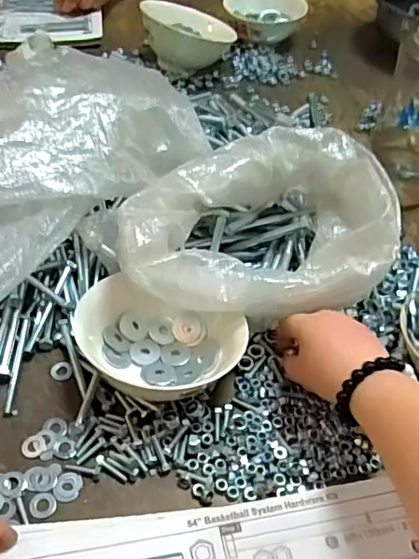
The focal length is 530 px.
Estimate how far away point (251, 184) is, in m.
0.426
